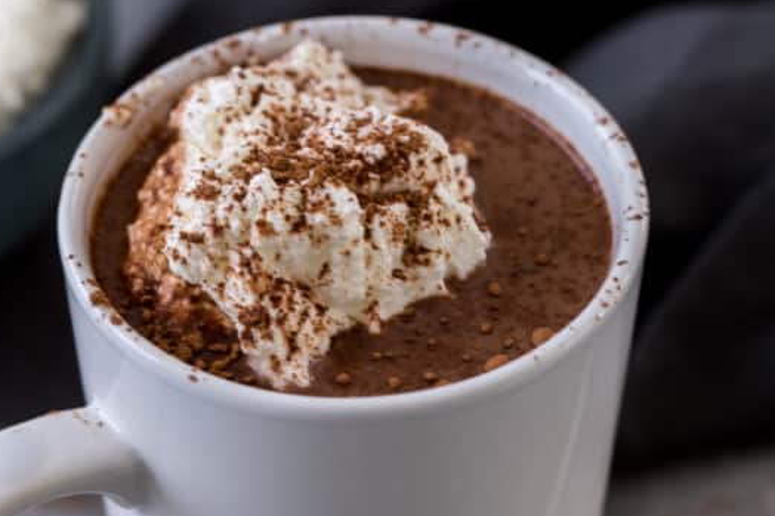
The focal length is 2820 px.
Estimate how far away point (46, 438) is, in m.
0.41
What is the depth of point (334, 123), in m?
0.42
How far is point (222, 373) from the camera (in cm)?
40.2
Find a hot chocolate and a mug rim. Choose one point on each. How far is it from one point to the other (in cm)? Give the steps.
Hot chocolate: pixel (351, 228), depth ≈ 40.6 cm
Mug rim: pixel (361, 405), depth ≈ 39.1 cm
Difference in the image plane ≈ 2.5 cm
Depth difference = 40.6 - 39.1 = 1.5 cm
Straight-line distance = √(difference in the image plane² + depth difference²) = √(2.5² + 1.5²) = 2.9 cm
